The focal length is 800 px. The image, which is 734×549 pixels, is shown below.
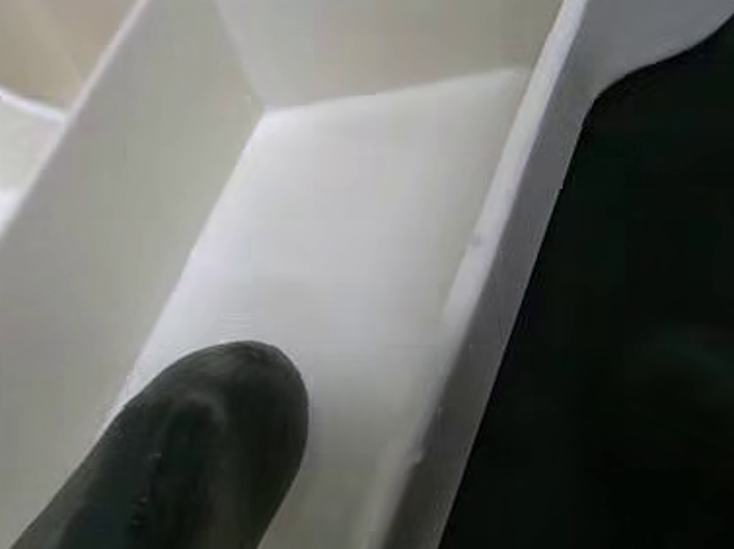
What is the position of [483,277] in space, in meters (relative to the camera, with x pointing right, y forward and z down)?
(0.013, 0.086, 0.000)

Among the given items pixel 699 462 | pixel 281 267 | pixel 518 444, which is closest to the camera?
pixel 699 462

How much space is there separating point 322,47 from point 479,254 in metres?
0.07

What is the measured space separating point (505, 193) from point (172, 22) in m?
0.07

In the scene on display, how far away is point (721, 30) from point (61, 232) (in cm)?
11.4

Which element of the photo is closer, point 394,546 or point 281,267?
point 394,546

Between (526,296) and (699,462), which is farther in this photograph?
(526,296)

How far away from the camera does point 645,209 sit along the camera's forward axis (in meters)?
0.12

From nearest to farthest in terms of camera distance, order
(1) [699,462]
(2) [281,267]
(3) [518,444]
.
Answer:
(1) [699,462]
(3) [518,444]
(2) [281,267]

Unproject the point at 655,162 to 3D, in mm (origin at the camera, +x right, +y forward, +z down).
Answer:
(44, 122, -17)

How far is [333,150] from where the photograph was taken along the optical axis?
0.14m

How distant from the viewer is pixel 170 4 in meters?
0.13

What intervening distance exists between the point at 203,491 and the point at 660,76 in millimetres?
105

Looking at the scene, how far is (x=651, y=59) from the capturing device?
5.22 inches

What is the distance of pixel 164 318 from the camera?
5.21 inches

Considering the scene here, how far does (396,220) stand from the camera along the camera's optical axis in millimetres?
130

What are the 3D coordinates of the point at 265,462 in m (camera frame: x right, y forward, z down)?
(-0.010, 0.081, 0.019)

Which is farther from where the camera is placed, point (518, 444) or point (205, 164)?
point (205, 164)

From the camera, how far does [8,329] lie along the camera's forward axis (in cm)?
10.4

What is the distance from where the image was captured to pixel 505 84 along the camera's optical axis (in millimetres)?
136

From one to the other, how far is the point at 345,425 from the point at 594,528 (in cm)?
3.5

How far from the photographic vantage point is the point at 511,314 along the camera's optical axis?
106mm

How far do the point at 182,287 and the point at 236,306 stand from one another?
1.3 cm
